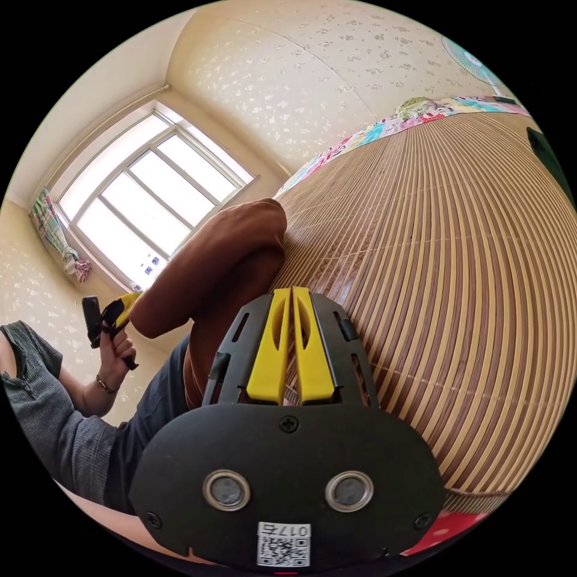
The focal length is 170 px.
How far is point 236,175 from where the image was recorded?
5.587 ft

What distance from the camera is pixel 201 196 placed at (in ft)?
5.218

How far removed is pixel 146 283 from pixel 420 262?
1930 mm

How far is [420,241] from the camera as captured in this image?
10.1 cm

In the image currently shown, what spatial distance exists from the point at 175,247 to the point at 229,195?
0.881m

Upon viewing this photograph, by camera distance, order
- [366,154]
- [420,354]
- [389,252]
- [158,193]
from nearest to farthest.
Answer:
[420,354], [389,252], [366,154], [158,193]

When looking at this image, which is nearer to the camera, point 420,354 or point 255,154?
point 420,354

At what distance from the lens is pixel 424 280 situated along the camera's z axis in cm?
8.4

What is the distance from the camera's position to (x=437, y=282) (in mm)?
77

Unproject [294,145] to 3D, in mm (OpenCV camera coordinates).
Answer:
(64, -1522, 1314)

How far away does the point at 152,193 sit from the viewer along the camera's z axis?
50.30 inches

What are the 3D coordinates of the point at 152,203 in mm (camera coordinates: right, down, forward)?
(-1482, -993, 1305)

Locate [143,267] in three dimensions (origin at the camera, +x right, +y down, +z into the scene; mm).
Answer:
(-1444, -274, 1297)

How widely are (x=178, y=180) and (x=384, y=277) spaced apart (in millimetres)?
2280

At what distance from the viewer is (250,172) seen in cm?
165.7

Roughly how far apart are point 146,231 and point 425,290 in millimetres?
2118

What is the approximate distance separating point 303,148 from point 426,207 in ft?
5.959

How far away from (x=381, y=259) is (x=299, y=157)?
1.936 metres

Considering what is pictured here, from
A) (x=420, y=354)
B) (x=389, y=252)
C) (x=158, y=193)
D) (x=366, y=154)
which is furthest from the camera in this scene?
(x=158, y=193)

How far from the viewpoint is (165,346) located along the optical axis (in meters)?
1.484

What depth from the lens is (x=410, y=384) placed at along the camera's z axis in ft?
0.197

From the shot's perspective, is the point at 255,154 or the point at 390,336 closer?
the point at 390,336

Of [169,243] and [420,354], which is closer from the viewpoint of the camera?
[420,354]
